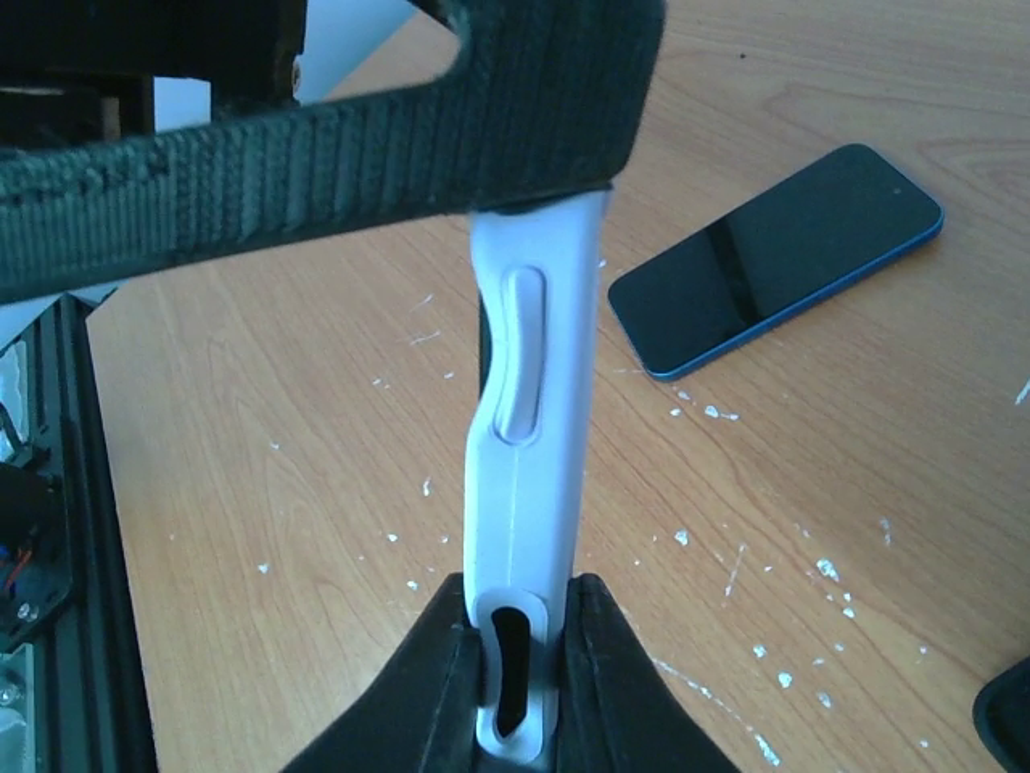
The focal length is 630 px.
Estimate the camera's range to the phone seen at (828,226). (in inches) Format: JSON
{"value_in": 11.6}
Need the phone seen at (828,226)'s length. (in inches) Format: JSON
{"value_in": 5.7}
